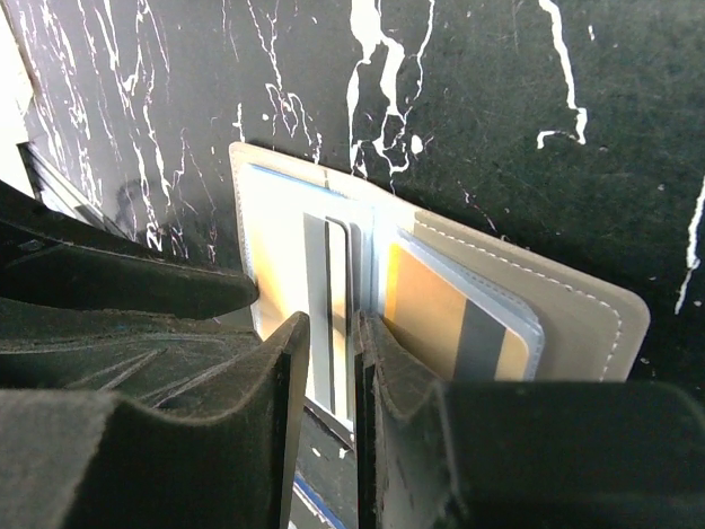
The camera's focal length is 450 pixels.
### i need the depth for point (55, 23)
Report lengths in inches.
12.4 in.

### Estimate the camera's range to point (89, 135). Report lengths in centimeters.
34.7 cm.

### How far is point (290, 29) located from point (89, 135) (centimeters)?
27.9 cm.

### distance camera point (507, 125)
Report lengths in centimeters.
10.0 cm.

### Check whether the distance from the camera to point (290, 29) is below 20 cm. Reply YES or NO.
YES.

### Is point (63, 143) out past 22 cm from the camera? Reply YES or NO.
YES.

